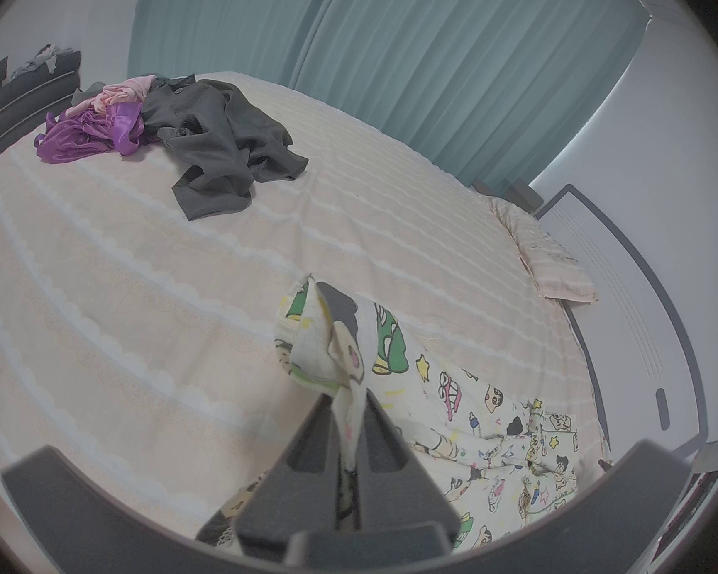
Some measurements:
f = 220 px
- range to pixel (529, 319): 0.508 m
- front-most of pixel (305, 145), pixel (279, 268): pixel (279, 268)
- range delta pixel (367, 156) minus pixel (158, 284): 0.398 m
